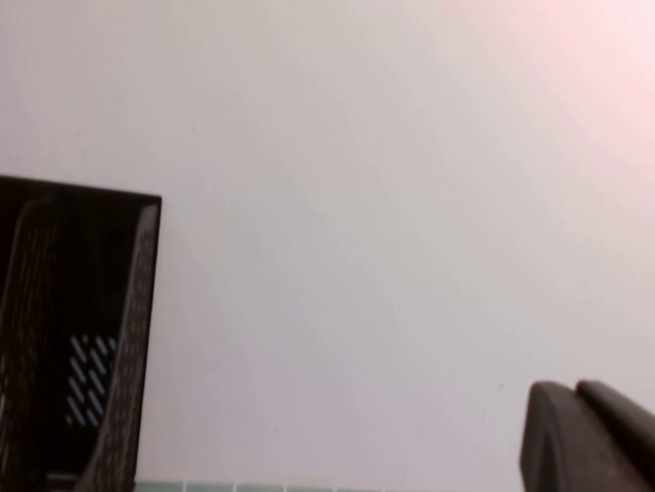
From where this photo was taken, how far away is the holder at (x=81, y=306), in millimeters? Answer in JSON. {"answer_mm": 525}
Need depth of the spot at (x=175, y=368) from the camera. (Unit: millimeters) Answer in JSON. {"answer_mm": 554}
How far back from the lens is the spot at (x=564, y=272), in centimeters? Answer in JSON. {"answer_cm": 56.7}
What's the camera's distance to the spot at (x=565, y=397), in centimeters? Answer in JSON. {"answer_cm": 10.4}
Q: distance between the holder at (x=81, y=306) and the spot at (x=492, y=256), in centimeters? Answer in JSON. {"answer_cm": 36.2}
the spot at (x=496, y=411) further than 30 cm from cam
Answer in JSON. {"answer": true}
